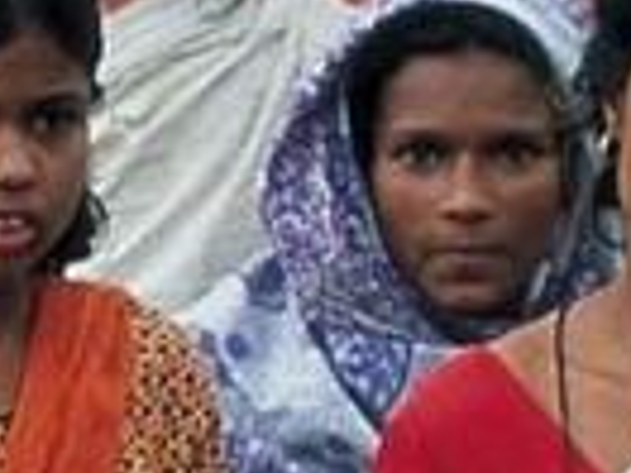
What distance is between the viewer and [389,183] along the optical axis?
357cm

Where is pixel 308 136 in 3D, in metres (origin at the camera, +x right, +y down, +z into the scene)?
(0.00, -0.07, 3.64)

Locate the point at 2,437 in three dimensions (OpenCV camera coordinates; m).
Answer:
(-0.19, 0.12, 3.36)

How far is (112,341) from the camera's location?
3.38 meters

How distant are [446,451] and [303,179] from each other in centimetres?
56

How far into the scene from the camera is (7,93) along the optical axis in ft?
11.0

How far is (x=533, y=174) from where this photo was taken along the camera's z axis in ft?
11.7

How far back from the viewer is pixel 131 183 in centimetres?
449

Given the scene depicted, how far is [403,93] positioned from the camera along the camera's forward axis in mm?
3542

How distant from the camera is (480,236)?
354 centimetres

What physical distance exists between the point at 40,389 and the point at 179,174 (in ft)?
3.72

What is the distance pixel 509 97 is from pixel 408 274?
0.14 metres

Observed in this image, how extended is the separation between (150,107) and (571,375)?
136cm

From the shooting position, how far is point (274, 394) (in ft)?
12.1

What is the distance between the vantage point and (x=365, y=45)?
11.7 feet

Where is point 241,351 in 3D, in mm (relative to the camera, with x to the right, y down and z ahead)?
(-51, 78, 3753)
